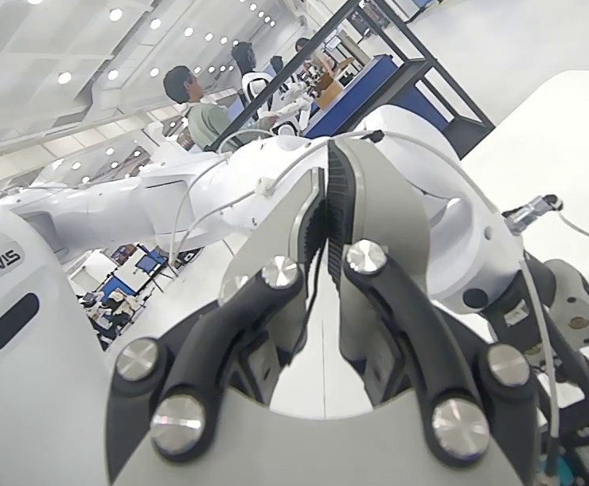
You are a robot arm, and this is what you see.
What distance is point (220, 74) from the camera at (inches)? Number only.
235.8

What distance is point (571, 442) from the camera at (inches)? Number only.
7.6

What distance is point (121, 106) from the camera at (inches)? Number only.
238.4

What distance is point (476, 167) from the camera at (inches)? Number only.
27.8

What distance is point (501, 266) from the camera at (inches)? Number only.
9.3

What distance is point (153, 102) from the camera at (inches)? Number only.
244.0

